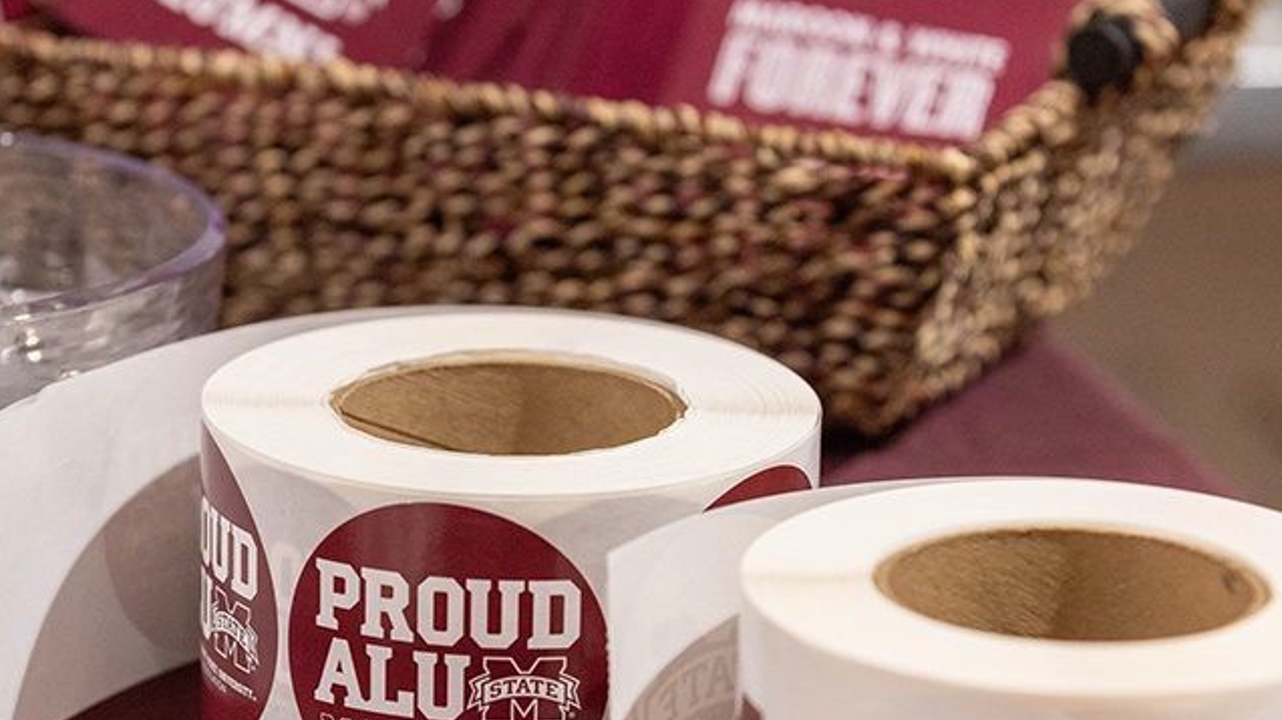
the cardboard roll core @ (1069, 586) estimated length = 7.9 cm
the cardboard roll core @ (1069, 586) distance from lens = 68.0 cm
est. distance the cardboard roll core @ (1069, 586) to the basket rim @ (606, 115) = 21.2 cm
